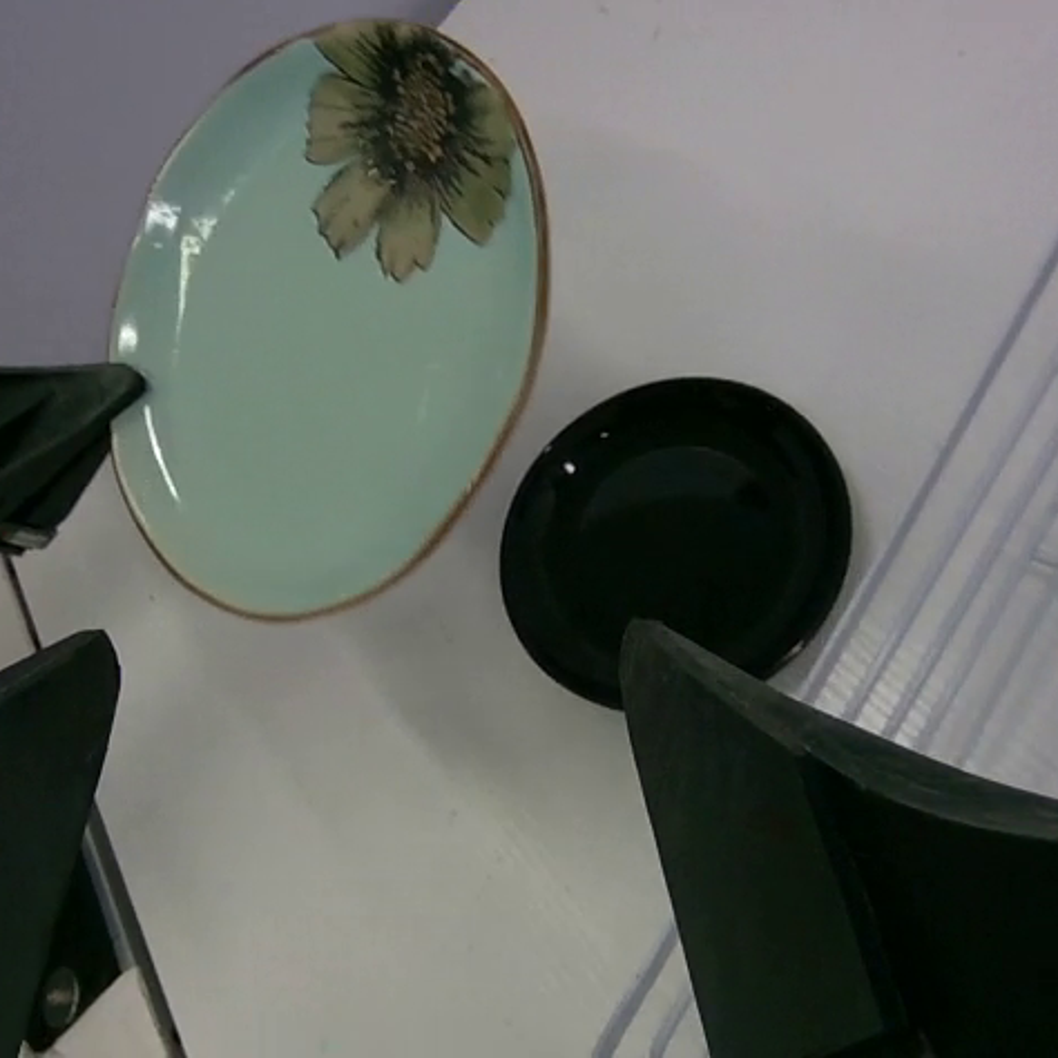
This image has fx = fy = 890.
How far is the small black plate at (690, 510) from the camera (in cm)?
36.9
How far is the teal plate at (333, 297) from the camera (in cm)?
26.9
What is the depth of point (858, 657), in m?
0.326
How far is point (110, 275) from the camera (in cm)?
64.1
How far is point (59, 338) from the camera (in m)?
0.652
